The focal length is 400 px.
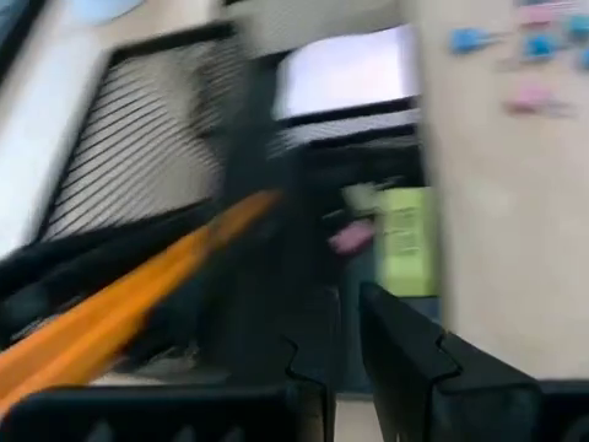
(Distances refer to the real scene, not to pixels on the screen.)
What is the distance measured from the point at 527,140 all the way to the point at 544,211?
0.129ft

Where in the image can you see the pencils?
(122, 312)

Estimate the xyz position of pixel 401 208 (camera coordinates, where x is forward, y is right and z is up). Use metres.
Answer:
(0.190, 0.052, 0.006)

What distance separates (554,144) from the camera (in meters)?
0.18

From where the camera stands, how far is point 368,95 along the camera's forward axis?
213 millimetres

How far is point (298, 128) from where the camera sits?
21.8cm

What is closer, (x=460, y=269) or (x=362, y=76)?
(x=460, y=269)

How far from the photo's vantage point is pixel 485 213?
178 mm

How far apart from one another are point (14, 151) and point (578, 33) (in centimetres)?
39.4

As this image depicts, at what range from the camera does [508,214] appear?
17.4 centimetres

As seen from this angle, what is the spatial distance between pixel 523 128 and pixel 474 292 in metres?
0.09

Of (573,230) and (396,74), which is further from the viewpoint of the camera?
(396,74)

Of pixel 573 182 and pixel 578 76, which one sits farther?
pixel 578 76

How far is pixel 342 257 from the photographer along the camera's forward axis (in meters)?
0.19

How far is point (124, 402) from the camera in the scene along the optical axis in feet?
0.12

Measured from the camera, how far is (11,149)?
0.32 m

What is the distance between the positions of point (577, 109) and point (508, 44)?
57 mm

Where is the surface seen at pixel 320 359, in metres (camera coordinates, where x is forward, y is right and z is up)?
(0.065, 0.004, -0.023)
